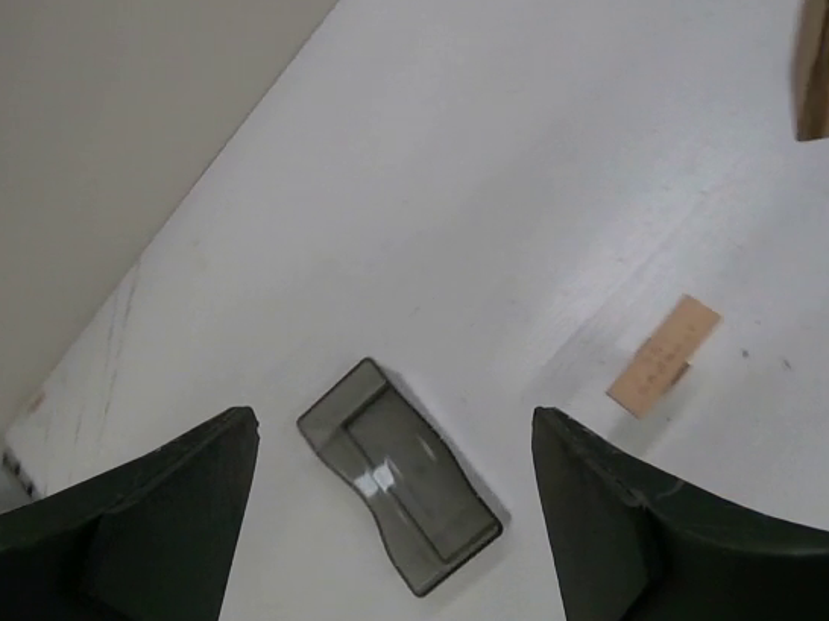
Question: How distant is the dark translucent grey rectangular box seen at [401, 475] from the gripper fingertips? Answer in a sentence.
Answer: From the end effector fingertips to the dark translucent grey rectangular box seen at [401, 475] it is 0.348 m.

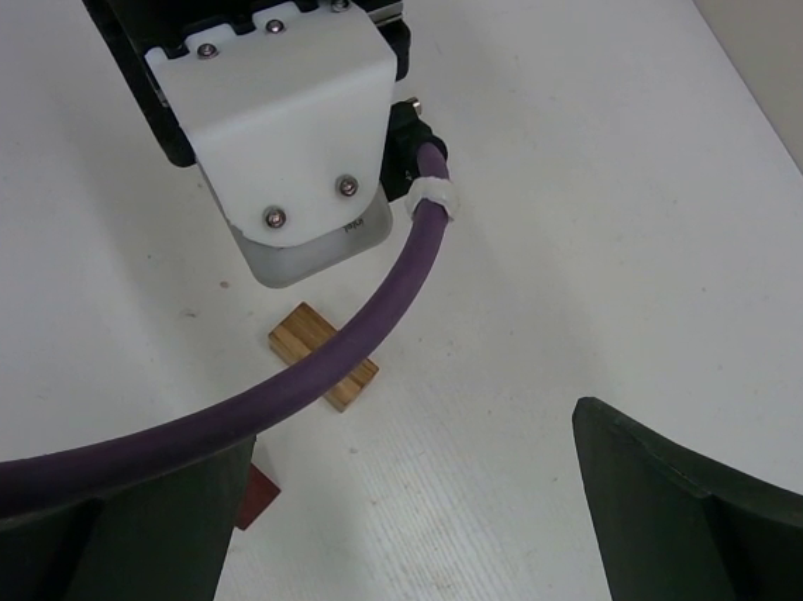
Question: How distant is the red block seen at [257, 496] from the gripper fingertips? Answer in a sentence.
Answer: From the end effector fingertips to the red block seen at [257, 496] it is 0.196 m.

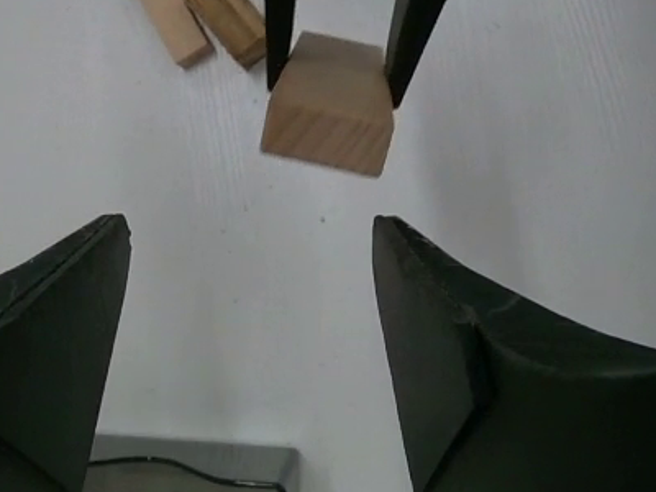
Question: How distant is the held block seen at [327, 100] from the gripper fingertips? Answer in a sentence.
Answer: From the end effector fingertips to the held block seen at [327, 100] it is 0.037 m.

